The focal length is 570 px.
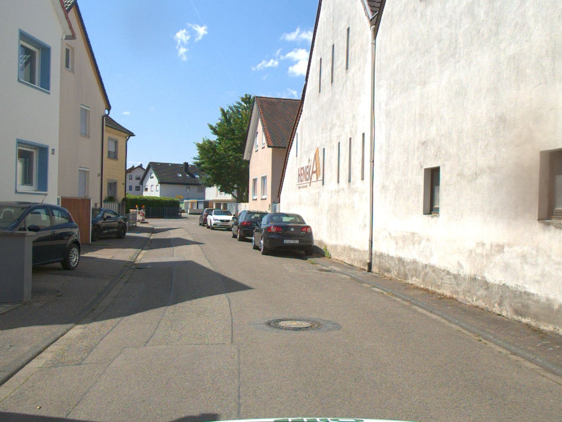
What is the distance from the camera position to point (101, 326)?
7685mm

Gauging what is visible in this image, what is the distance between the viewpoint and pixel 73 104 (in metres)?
27.0

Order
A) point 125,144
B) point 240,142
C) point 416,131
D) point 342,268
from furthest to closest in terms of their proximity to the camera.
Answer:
1. point 240,142
2. point 125,144
3. point 342,268
4. point 416,131

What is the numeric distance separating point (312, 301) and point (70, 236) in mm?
6549

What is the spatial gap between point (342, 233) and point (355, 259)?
1.49 m

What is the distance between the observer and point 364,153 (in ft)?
51.1

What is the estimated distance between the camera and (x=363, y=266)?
1537cm

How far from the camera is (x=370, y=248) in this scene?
14.6 meters

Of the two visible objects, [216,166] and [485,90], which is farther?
[216,166]

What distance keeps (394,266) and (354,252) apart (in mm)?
3097

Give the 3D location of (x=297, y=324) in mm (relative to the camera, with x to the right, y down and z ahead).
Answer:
(211, 1406, 7364)

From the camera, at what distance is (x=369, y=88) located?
593 inches

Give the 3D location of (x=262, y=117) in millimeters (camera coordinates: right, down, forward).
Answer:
(-1174, -5619, 35766)

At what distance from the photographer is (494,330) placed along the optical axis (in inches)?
301

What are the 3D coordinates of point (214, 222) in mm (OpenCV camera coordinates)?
(-4768, 748, 40618)

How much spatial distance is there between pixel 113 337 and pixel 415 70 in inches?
330

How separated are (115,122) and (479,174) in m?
37.4

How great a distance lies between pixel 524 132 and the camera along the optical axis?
8111 millimetres

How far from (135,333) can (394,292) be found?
5.88m

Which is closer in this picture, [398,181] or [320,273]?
[398,181]

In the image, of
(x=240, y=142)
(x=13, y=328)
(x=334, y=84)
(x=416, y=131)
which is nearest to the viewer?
(x=13, y=328)

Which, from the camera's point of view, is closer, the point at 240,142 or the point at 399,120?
the point at 399,120

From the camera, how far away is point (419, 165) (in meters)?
11.8
